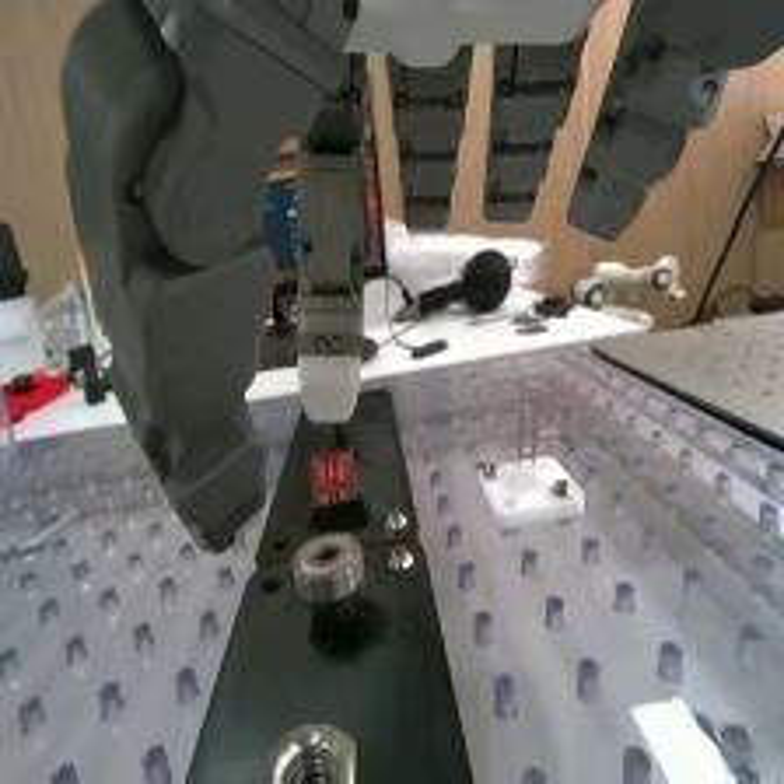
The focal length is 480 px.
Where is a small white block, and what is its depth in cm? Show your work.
Pixel: (530, 491)
Opposite edges: (486, 496), (576, 483)
Span in the image = √((576 - 486)² + (496 - 483)²) = 91 px
True span ≈ 3.9 cm
Distance = focal length · true span / span in the image = 480 · 3.9 / 91 = 20.6 cm
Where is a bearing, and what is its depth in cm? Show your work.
Pixel: (327, 565)
Opposite edges: (292, 568), (362, 568)
Span in the image = 362 - 292 = 70 px
True span ≈ 2.2 cm
Distance = focal length · true span / span in the image = 480 · 2.2 / 70 = 15.1 cm
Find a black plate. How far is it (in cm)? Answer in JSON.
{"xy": [376, 673], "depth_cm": 13.4}
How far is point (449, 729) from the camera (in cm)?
11.6
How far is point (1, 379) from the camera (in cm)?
109.4
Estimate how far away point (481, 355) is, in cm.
72.1
